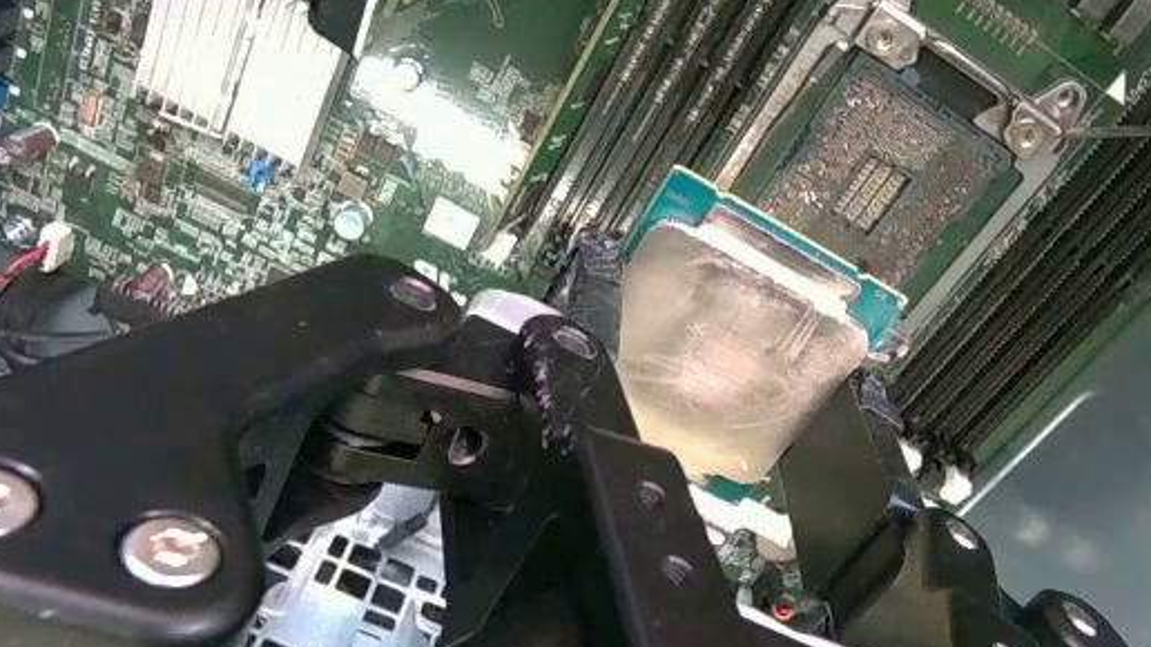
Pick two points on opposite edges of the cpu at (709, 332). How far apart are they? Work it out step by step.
True size ≈ 4.0 cm
Edge pixels: (621, 279), (822, 400)
Size in pixels = √((822 - 621)² + (400 - 279)²) = 235 px
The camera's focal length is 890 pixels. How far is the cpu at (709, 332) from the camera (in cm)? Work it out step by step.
Depth = focal length × true size / size in pixels = 890 × 4.0 / 235 = 15.1 cm
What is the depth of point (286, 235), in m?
0.254
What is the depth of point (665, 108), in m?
0.229
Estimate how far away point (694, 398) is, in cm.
15.2
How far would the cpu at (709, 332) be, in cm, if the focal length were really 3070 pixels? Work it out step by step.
Depth = focal length × true size / size in pixels = 3070 × 4.0 / 235 = 52.3 cm
